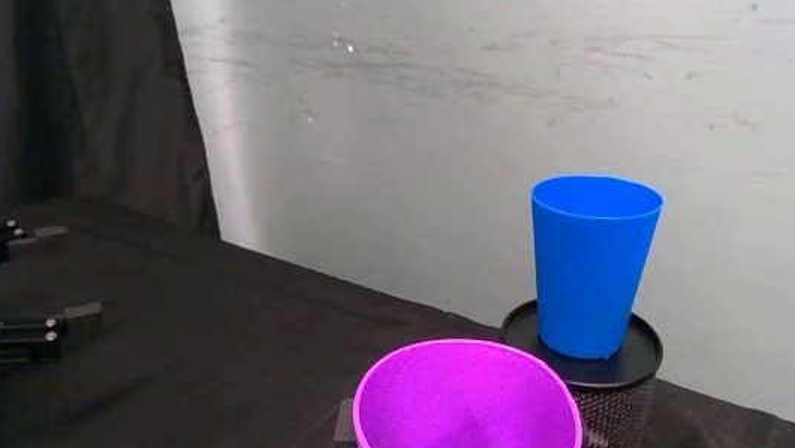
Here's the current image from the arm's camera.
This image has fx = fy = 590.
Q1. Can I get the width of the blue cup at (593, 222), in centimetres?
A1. Something like 5.0 centimetres.

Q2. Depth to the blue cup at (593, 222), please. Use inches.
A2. Its depth is about 10.5 inches.

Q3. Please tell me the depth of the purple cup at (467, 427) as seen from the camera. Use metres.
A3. 0.160 metres.

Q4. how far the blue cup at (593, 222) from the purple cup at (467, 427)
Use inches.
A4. roughly 5.4 inches

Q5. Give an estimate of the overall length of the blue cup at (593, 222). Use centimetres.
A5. 9.7 centimetres, roughly.

